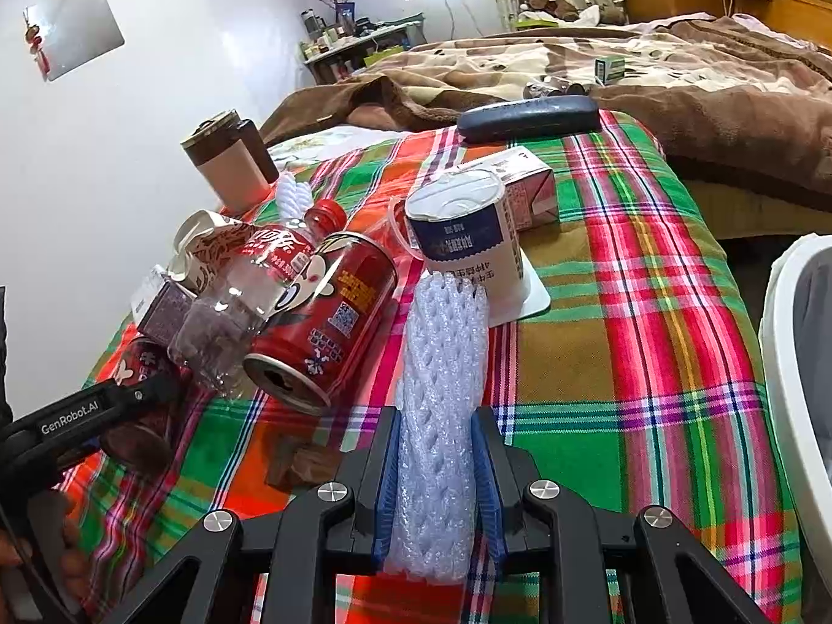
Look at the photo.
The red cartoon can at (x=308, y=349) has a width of 47mm.
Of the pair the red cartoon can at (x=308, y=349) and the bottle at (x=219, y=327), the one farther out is the bottle.
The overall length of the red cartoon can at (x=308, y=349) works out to 94mm.
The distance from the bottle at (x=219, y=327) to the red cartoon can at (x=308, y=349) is 64mm.
